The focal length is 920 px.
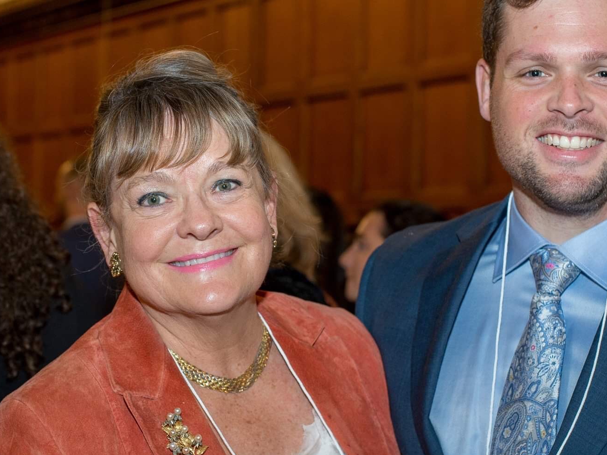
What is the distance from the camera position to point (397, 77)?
561 centimetres

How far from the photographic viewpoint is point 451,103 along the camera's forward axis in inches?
213

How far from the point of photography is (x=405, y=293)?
230 centimetres

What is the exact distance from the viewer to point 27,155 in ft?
27.6

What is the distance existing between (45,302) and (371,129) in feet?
12.3

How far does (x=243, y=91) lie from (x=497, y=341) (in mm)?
778

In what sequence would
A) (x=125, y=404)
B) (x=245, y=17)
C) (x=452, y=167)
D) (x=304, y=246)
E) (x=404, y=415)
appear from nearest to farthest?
(x=125, y=404) → (x=404, y=415) → (x=304, y=246) → (x=452, y=167) → (x=245, y=17)

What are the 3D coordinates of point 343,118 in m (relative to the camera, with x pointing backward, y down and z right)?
(-6.00, -0.71, 0.26)

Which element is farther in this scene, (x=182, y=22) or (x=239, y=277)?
(x=182, y=22)

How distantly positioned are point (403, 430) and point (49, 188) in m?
6.65

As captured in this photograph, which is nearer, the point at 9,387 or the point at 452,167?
the point at 9,387

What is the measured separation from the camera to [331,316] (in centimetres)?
225

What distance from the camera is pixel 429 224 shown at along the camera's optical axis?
8.38 ft

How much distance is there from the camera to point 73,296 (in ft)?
8.05

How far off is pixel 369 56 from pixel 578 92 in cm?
397

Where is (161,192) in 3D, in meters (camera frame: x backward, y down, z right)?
(-1.84, -0.07, -0.28)

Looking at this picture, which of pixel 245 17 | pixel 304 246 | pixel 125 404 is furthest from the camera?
pixel 245 17

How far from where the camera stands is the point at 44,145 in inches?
325

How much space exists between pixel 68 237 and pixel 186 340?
225 cm

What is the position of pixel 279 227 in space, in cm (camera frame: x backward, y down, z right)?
(-261, 0, -7)

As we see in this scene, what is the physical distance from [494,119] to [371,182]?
375cm

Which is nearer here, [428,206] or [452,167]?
[428,206]

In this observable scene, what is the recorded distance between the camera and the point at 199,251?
1831 mm
